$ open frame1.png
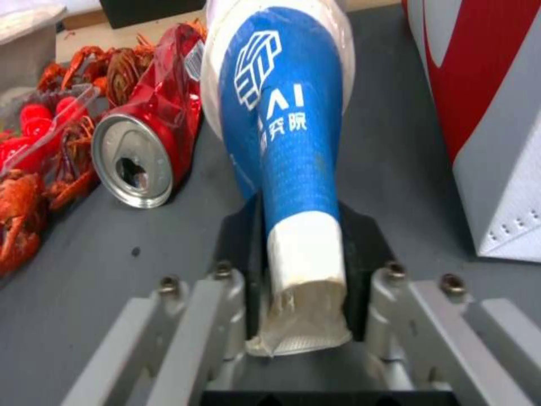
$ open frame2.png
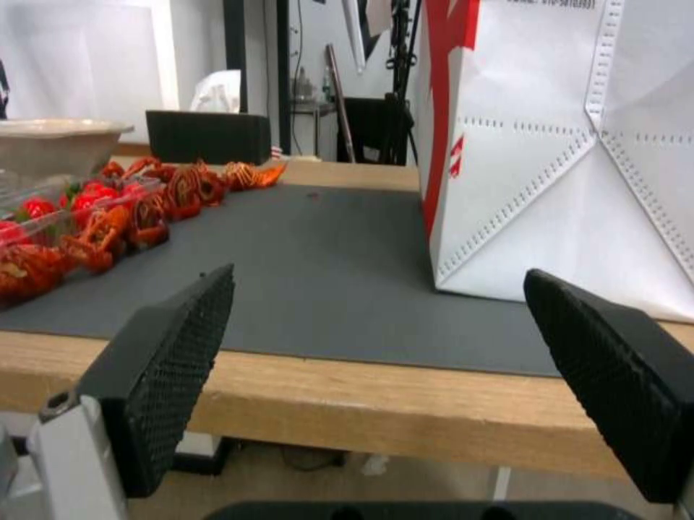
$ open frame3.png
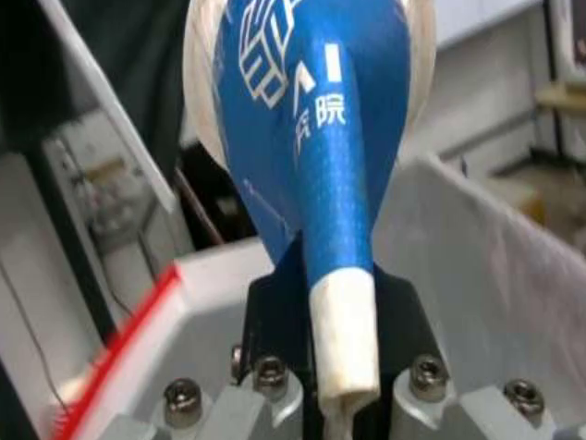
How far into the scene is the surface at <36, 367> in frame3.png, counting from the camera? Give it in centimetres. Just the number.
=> 76.3
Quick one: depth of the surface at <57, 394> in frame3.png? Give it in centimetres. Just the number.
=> 79.4
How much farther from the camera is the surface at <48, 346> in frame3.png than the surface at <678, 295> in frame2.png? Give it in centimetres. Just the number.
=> 55.9
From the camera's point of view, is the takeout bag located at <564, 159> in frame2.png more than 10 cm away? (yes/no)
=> yes
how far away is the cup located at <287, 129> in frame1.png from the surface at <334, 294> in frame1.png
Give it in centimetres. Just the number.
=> 4.6
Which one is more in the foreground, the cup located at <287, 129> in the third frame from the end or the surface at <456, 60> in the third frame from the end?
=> cup located at <287, 129> in the third frame from the end
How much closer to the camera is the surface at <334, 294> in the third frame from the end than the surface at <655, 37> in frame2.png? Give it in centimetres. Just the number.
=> 12.0
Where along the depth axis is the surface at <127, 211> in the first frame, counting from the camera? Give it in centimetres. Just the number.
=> 20.1
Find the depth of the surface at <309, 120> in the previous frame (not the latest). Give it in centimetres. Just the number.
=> 194.1
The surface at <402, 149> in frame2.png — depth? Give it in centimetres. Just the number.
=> 232.1
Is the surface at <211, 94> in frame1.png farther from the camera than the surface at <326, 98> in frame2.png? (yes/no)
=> no
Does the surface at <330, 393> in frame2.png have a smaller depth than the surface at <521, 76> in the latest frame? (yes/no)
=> yes
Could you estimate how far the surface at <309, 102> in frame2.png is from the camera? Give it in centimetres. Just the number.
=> 194.2
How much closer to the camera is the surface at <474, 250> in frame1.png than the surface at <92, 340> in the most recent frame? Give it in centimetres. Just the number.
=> 78.6
